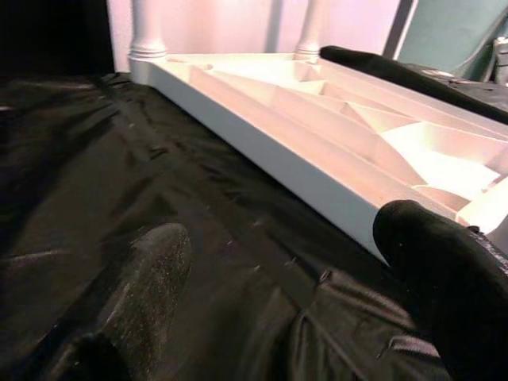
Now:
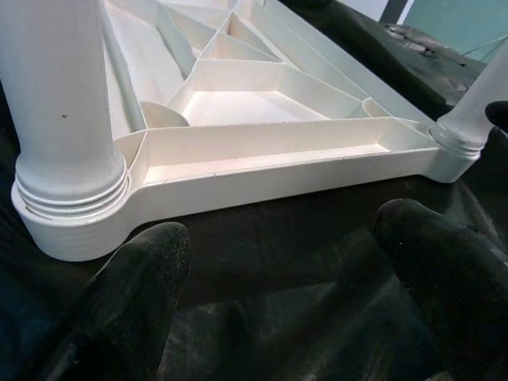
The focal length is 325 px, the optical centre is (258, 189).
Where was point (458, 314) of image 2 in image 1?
on the gripper
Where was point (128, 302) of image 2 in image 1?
on the gripper
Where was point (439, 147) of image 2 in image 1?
out of view
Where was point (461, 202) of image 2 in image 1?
out of view
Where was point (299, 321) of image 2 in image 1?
out of view
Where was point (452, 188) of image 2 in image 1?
out of view
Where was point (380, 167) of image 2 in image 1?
out of view
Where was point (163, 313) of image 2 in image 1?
on the gripper
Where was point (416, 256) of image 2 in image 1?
on the gripper
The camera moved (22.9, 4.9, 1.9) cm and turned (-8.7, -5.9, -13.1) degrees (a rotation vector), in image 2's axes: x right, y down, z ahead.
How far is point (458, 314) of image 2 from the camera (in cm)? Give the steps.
Match in image 1: it moves with the camera, so can't triangulate
Estimated depth ≈ 6.8 cm
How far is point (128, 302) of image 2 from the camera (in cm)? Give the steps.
Match in image 1: it moves with the camera, so can't triangulate
Estimated depth ≈ 6.2 cm
